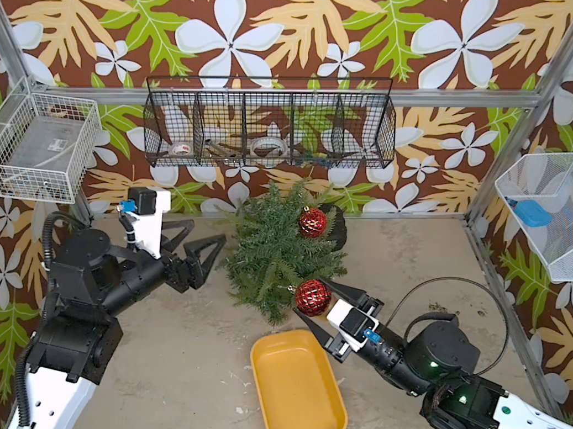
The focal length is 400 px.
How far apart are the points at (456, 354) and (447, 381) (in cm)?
4.7
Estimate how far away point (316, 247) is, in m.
0.753
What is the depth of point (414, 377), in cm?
52.9
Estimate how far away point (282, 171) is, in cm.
113.5
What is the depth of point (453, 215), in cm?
128.1
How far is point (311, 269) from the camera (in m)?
0.810
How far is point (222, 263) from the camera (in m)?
0.807
